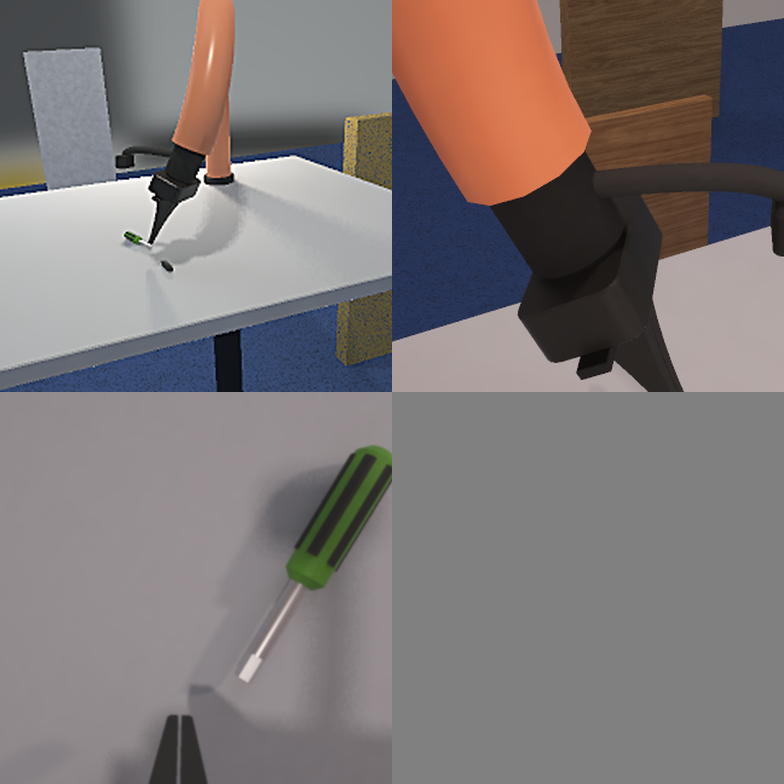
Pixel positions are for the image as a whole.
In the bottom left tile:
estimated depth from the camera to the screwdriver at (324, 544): 13.9 cm
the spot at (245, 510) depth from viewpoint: 15.8 cm
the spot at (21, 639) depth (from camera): 16.8 cm
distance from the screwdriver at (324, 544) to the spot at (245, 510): 3.3 cm
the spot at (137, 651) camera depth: 16.3 cm
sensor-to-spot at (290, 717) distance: 15.7 cm
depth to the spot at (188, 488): 16.0 cm
